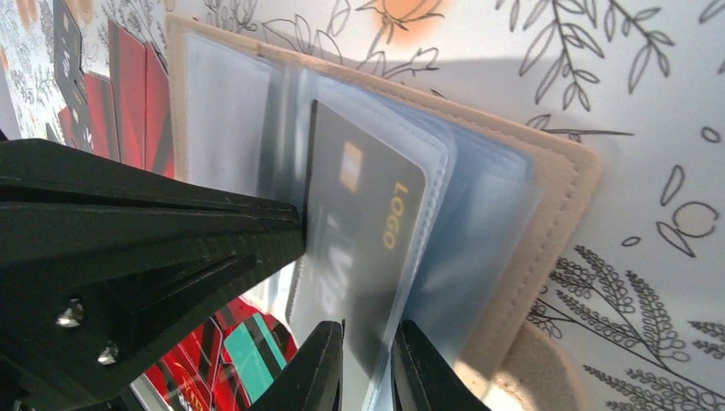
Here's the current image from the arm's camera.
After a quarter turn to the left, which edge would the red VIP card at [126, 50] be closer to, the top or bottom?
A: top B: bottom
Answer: B
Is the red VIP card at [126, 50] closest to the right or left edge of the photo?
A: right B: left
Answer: B
